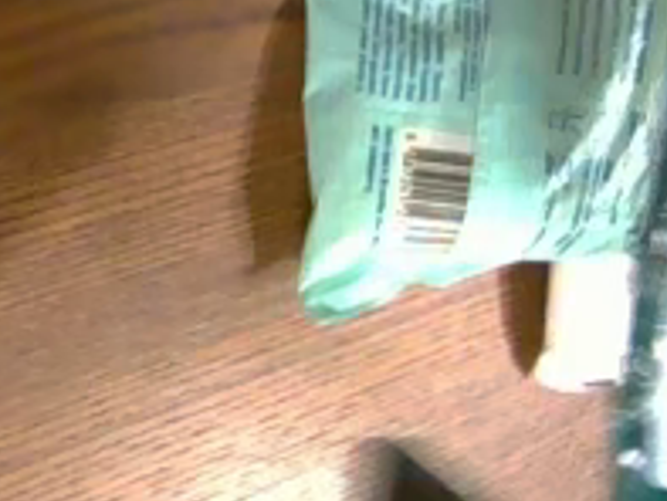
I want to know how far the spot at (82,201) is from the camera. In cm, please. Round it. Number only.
21
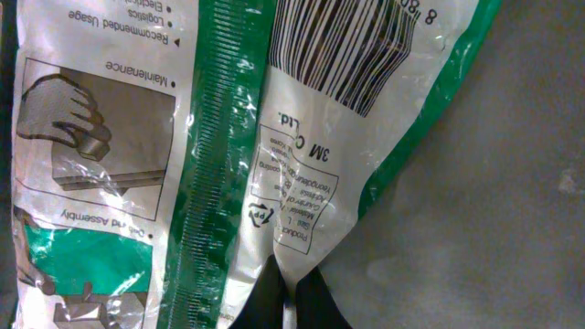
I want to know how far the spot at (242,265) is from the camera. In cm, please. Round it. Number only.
10
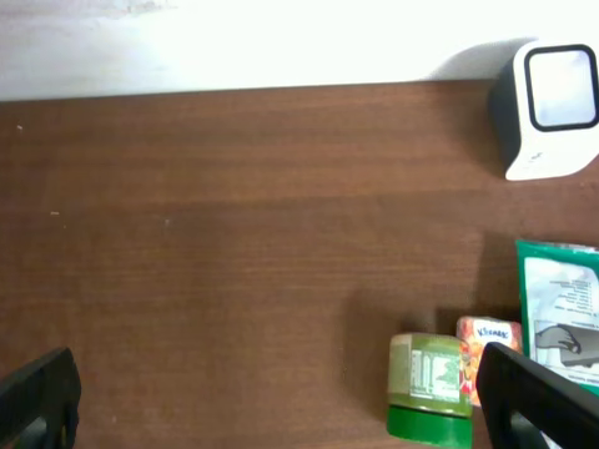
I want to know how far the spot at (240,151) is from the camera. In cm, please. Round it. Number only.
47
